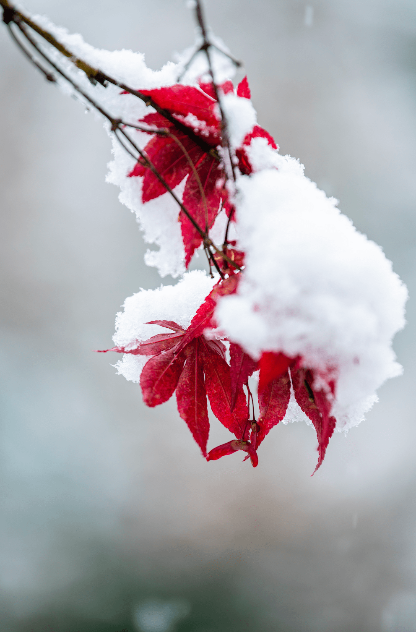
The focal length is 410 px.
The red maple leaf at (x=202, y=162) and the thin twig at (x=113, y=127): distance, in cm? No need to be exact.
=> 3cm
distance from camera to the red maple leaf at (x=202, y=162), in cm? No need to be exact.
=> 15cm
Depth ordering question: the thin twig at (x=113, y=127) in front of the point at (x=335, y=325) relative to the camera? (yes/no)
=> No
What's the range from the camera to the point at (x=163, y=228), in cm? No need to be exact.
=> 16cm
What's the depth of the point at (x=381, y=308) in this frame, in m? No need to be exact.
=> 0.12m
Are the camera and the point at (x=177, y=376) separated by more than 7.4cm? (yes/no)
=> Yes
